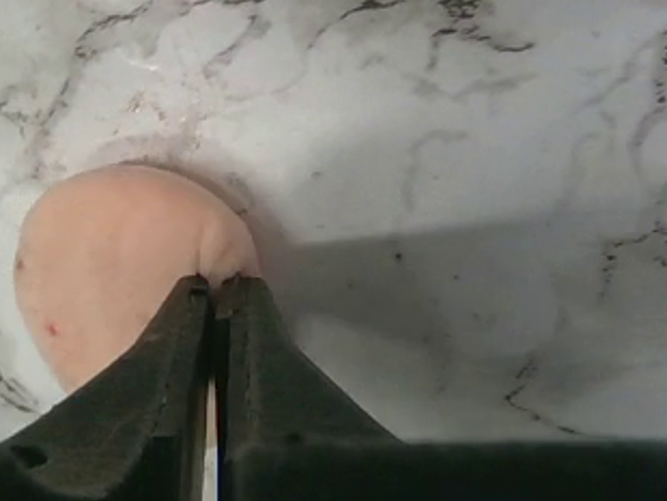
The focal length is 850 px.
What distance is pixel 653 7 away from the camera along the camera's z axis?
116mm

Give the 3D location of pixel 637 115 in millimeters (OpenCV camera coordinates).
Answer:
(43, -19, 122)

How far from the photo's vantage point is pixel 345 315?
15.3 centimetres

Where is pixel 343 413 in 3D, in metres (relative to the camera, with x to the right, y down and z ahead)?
(0.001, 0.017, 0.088)

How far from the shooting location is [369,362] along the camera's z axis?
0.510 ft

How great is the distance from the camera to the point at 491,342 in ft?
0.476

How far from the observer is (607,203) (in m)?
0.129

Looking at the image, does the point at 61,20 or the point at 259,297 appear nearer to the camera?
the point at 259,297

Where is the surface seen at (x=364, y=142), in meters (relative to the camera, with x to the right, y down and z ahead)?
(0.005, -0.018, 0.139)

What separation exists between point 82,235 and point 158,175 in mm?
18

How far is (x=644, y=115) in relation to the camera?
0.122 metres

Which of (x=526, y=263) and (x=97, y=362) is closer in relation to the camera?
(x=526, y=263)

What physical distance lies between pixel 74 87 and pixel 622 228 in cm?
10.0

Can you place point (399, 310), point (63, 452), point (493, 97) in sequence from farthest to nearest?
point (399, 310) > point (493, 97) > point (63, 452)

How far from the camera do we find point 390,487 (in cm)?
3.4

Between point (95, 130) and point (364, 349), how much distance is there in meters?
0.065

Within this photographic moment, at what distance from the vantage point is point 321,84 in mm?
138

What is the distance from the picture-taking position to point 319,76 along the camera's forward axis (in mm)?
137

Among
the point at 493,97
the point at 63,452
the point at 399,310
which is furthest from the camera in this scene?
the point at 399,310

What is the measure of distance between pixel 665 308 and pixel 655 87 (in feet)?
0.112

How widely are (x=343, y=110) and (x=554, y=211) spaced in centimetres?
3.7

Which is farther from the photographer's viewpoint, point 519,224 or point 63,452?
point 519,224
